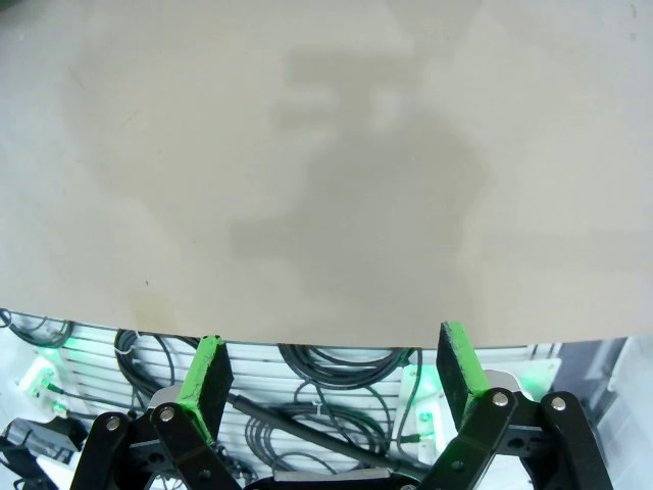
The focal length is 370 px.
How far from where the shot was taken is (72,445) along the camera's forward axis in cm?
58.6

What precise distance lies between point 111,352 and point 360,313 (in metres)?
0.46

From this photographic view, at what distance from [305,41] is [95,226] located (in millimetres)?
213

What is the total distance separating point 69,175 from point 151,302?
128 mm

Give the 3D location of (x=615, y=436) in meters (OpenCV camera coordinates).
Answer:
(1.456, 0.917, 1.284)

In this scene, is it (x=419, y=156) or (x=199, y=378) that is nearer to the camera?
(x=199, y=378)

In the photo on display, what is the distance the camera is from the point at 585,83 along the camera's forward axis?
0.19m

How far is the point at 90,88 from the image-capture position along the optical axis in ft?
0.69

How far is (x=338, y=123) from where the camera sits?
0.22 metres

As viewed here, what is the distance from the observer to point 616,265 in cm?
24.2

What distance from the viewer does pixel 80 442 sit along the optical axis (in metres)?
0.61

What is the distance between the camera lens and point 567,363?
141.1 cm

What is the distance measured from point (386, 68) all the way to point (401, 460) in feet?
1.91

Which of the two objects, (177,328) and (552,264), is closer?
(552,264)

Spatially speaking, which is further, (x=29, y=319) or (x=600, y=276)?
(x=29, y=319)

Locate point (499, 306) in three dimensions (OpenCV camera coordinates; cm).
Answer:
(13.3, 4.0, 26.5)

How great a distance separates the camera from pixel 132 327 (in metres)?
0.30

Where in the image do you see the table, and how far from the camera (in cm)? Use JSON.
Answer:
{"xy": [307, 153], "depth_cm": 22.7}
